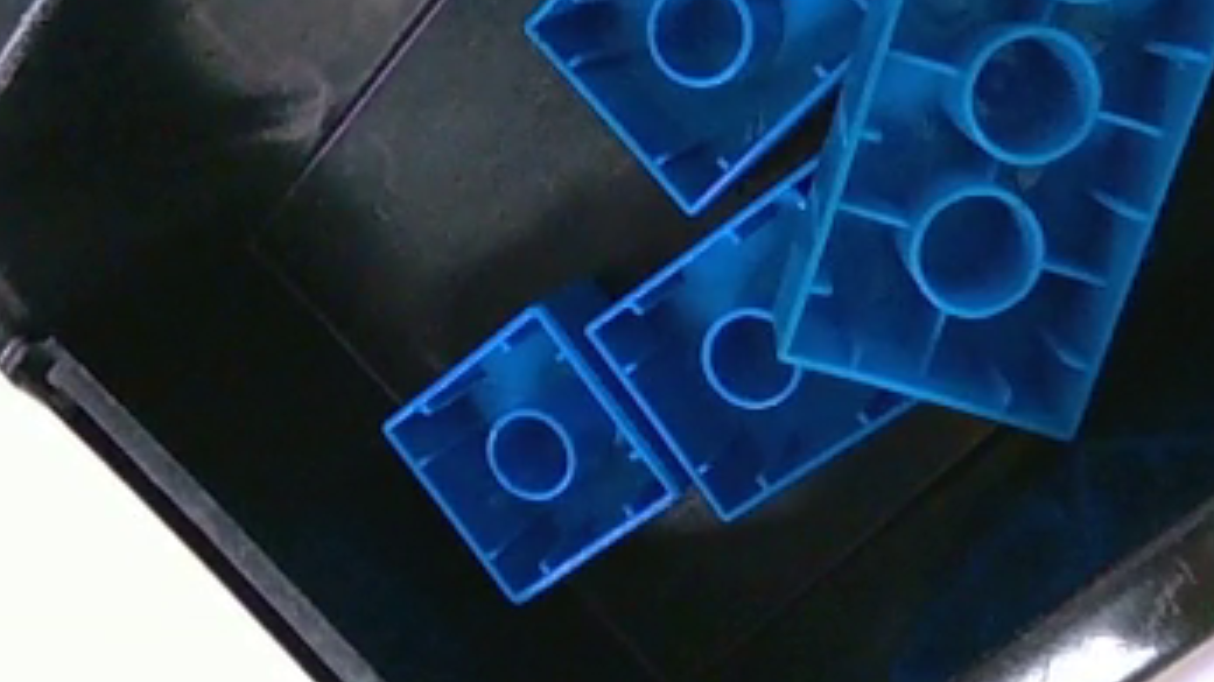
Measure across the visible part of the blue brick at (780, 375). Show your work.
Actual size ~ 3.1 cm
Endpoints: (696, 249), (834, 456)
Size in the image = sqrt((834 - 696)**2 + (456 - 249)**2) = 249 px
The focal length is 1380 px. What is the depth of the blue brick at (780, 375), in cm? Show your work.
Distance = focal length * actual size / size in the image = 1380 * 3.1 / 249 = 17.2 cm
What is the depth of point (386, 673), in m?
0.180
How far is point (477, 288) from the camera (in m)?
0.207
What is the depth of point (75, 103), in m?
0.145
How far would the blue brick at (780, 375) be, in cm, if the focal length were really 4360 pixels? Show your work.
Distance = focal length * actual size / size in the image = 4360 * 3.1 / 249 = 54.3 cm
